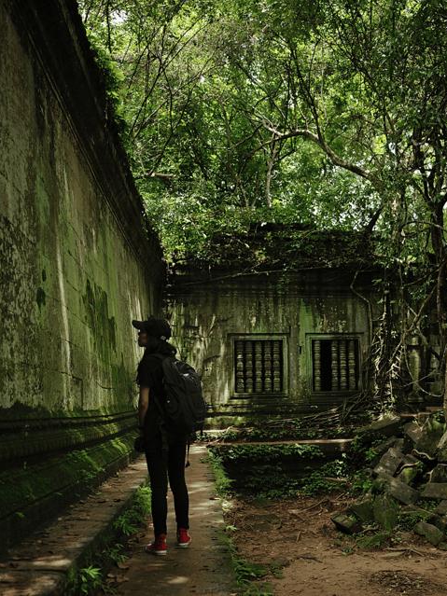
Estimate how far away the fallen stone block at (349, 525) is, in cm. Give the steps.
Edges: (331, 517), (361, 530)
Real size ≈ 39.0 cm
Size in the image = √((361 - 331)² + (530 - 517)²) = 33 px
Focal length ≈ 560 px
Distance from the camera = focal length × real size / size in the image = 560 × 39.0 / 33 = 661.8 cm
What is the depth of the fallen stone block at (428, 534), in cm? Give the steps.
Edges: (416, 523), (442, 540)
Real size ≈ 34.9 cm
Size in the image = √((442 - 416)² + (540 - 523)²) = 31 px
Distance from the camera = focal length × real size / size in the image = 560 × 34.9 / 31 = 630.5 cm
